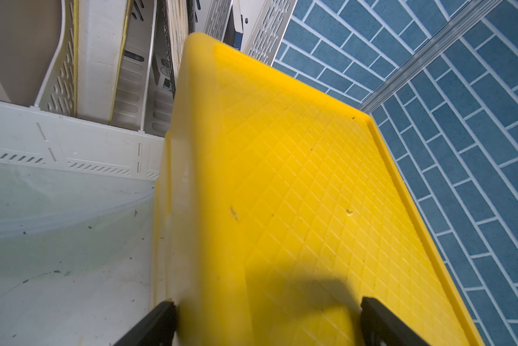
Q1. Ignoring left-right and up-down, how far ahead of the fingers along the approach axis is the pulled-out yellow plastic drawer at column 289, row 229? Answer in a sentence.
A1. The along-axis distance from the fingertips to the pulled-out yellow plastic drawer at column 289, row 229 works out to 14 millimeters.

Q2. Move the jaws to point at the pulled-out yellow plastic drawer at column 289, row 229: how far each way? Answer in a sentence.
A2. Depth aside, aligning with the pulled-out yellow plastic drawer at column 289, row 229 needs a move of 11 millimeters to the right and 30 millimeters up.

